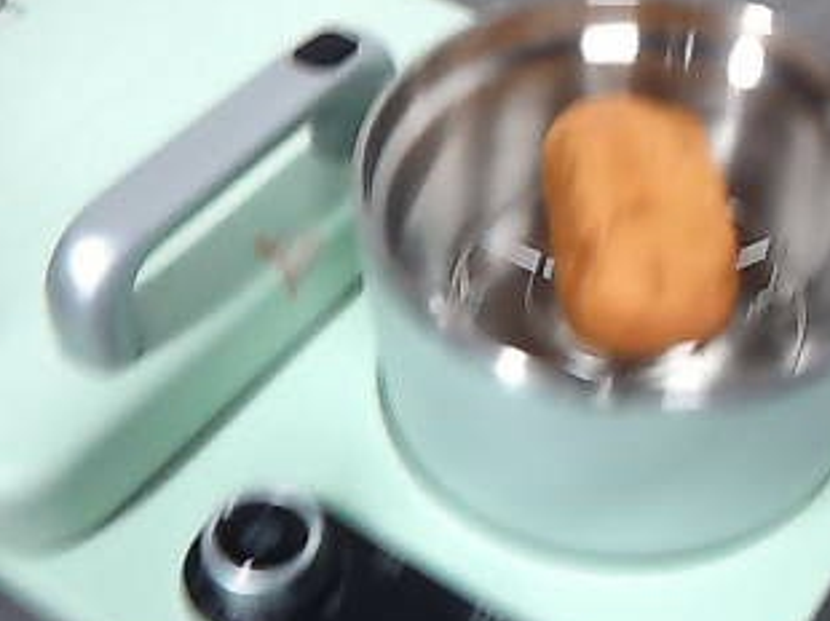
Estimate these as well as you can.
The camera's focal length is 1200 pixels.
Is the orange-brown potato near <638, 212> skinnier than 100 mm?
a. Yes b. No
Answer: a
Right or left? Which way must the orange-brown potato near <638, 212> be moved for it to appear horizontally centred in the photo?
a. left b. right
Answer: a
